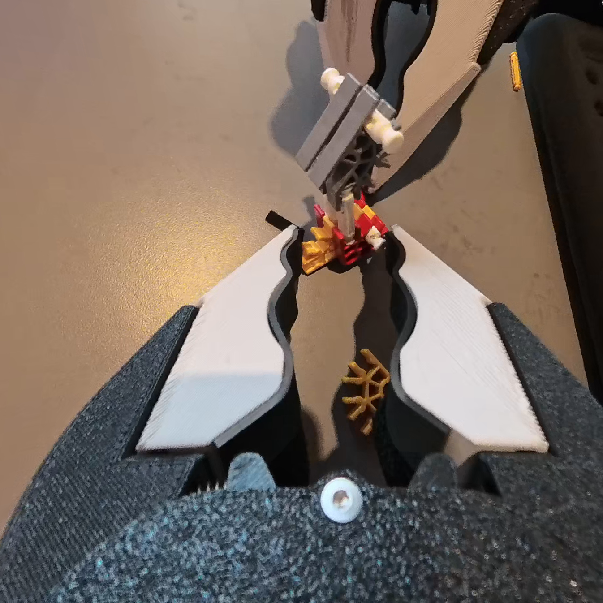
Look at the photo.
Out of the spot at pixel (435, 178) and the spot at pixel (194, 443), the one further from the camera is the spot at pixel (435, 178).
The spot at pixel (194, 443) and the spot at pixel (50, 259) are 108 millimetres apart.
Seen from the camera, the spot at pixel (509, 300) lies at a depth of 169 millimetres.
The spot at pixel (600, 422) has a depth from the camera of 61 millimetres.
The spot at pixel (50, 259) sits 140 millimetres from the camera.
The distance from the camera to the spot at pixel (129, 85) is 154 millimetres.
